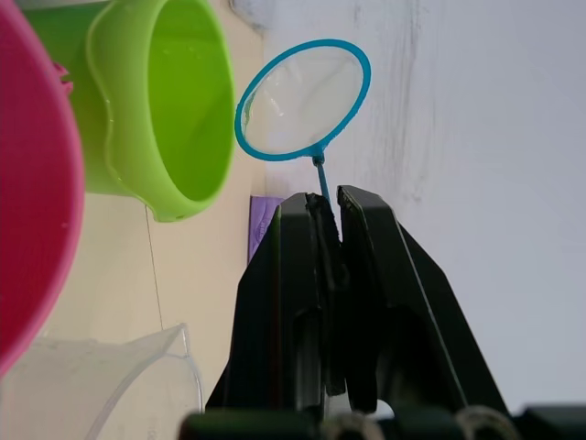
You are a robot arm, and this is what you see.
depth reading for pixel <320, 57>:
18.6 centimeters.
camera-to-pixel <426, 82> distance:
59.2 centimeters.
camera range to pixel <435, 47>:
57.7 centimeters.
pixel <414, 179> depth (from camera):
61.8 centimeters.
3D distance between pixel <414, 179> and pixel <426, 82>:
16.2 centimeters.
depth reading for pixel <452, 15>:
57.3 centimeters.
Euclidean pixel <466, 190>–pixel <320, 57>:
49.1 centimeters.
